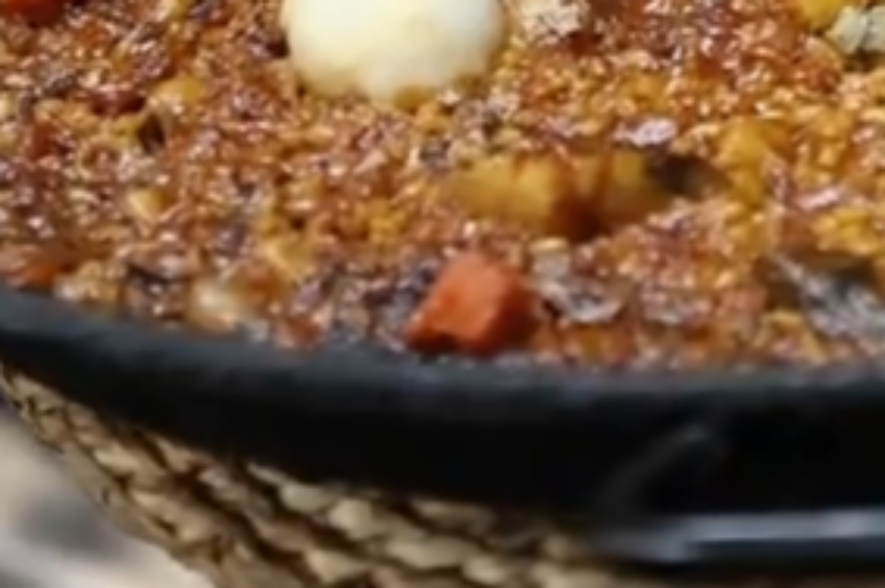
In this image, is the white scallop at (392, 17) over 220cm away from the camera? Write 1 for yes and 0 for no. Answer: 0
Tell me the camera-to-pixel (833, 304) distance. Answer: about 82cm
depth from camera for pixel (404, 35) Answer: about 89cm
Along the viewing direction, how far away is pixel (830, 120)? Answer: about 87cm
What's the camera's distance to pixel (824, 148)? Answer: about 86cm
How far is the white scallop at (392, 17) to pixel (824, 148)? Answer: about 8cm
